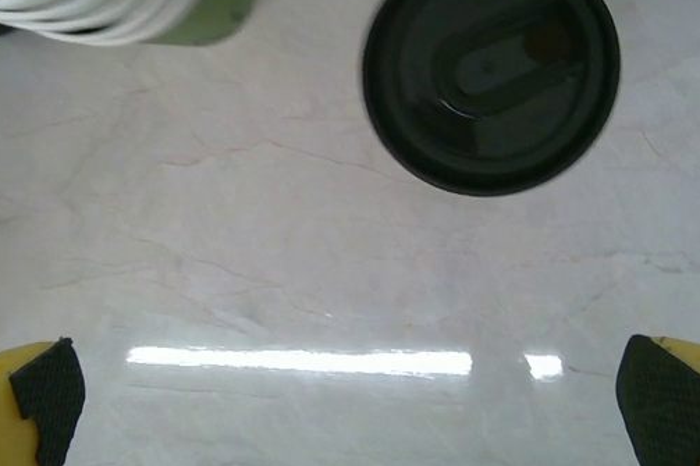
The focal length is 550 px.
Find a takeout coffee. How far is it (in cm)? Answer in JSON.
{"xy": [493, 67], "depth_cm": 18.2}
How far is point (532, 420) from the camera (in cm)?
30.5
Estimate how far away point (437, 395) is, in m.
0.313
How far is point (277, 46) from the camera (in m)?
0.314
